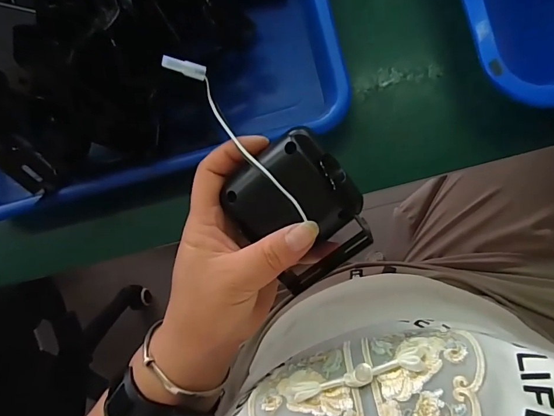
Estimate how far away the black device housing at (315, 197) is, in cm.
24.4
